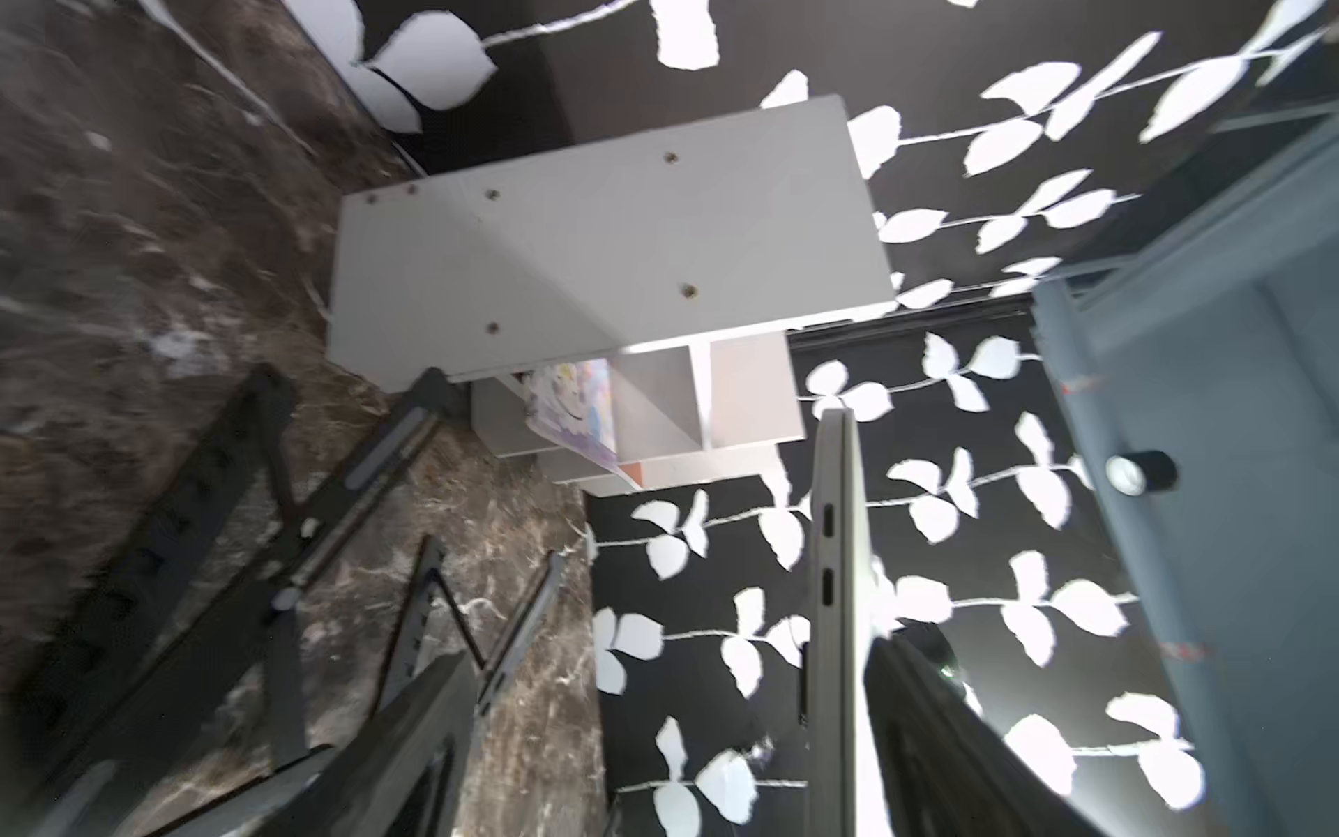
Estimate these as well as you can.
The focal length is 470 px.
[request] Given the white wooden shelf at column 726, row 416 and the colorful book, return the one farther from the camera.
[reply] The white wooden shelf
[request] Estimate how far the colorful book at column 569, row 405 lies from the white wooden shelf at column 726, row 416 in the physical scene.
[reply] 25.1 centimetres
